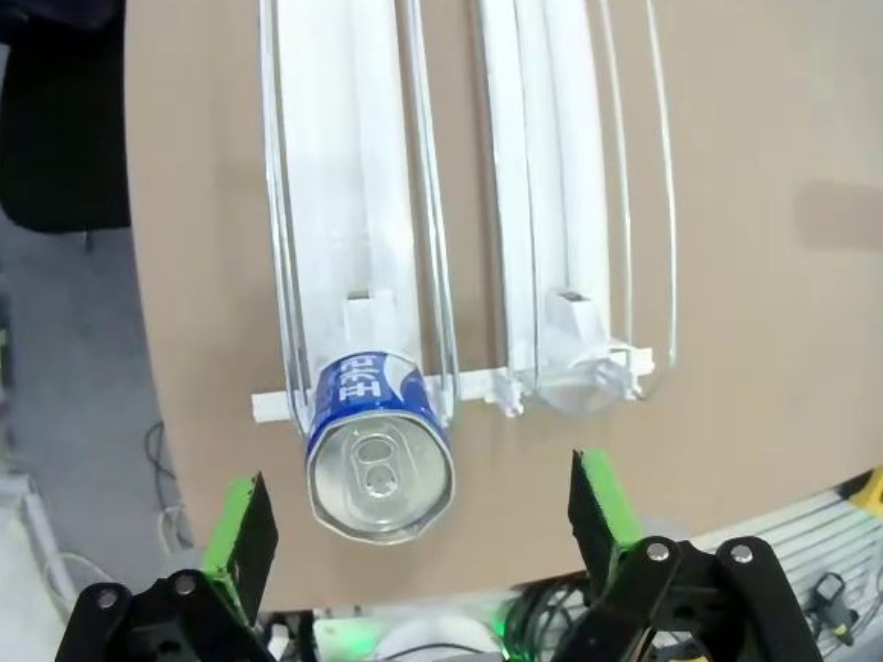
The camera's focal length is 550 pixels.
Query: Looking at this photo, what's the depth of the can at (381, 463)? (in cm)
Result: 18.0 cm
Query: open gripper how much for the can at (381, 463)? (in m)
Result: 0.046 m
